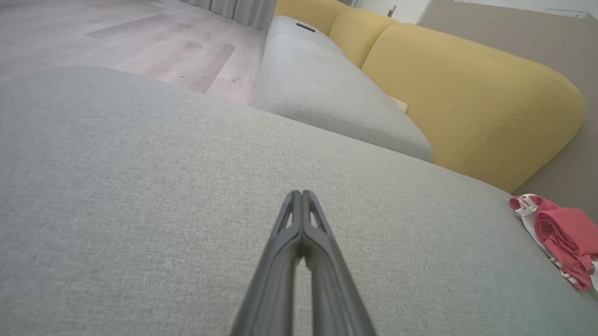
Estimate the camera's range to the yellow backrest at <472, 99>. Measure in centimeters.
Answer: I'd say 74.4 centimeters.
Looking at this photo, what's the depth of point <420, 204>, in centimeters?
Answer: Maybe 32.6 centimeters.
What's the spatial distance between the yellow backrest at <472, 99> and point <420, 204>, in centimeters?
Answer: Estimated: 63.1 centimeters.
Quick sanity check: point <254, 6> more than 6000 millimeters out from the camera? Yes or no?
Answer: No
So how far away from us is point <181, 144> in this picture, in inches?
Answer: 10.0 inches, roughly.
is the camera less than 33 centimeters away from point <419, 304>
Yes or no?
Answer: Yes
